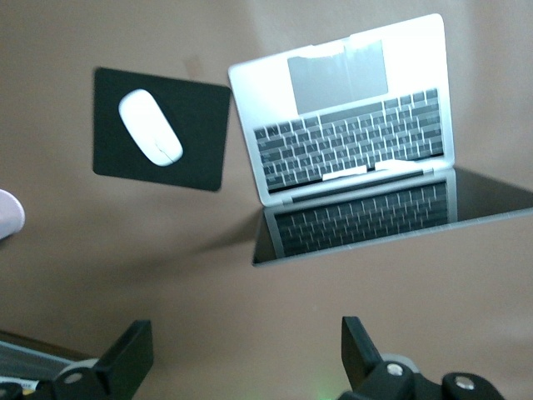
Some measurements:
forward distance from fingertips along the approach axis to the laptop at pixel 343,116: 32.4 cm
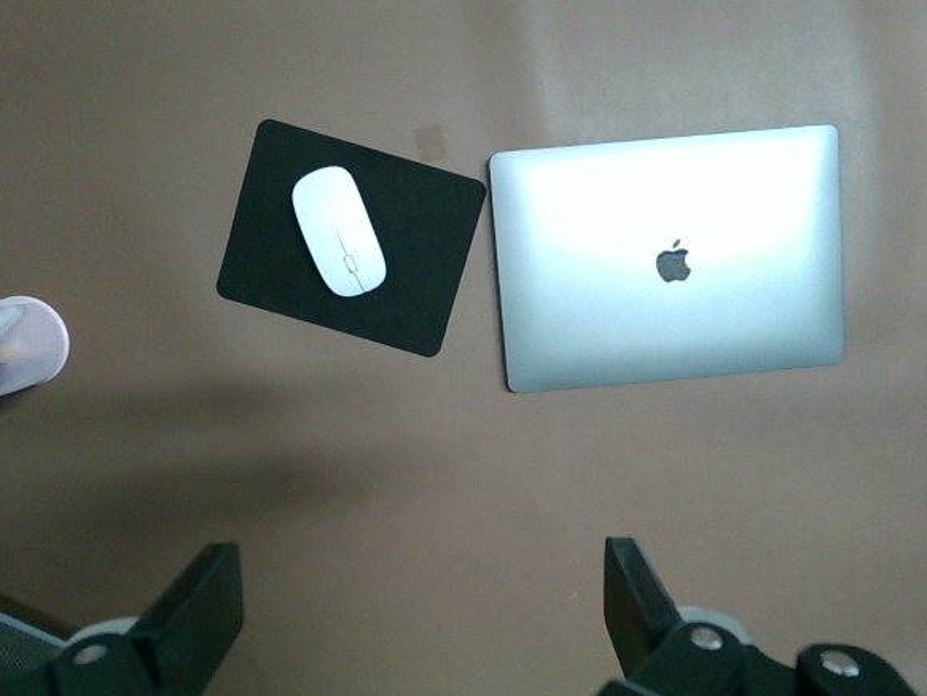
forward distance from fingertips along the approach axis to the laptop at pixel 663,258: 38.4 cm
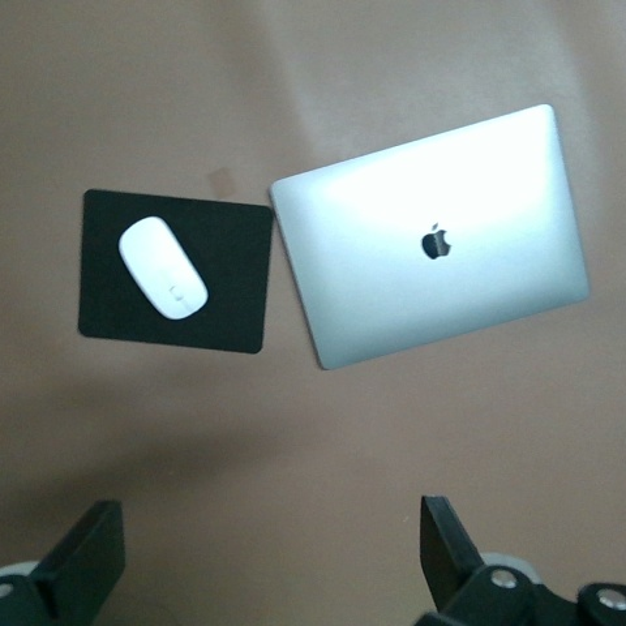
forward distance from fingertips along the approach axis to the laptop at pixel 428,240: 38.4 cm
